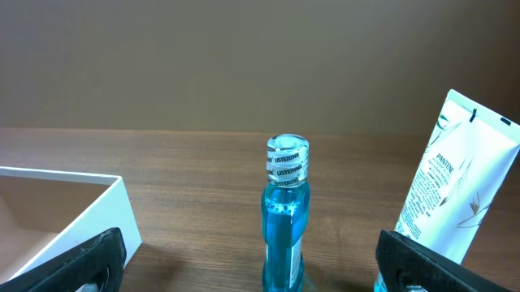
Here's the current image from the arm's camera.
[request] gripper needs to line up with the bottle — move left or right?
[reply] right
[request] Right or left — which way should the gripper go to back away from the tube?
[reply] left
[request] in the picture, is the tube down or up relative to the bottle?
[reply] up
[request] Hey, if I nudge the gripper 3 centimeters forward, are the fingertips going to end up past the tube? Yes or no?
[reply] no
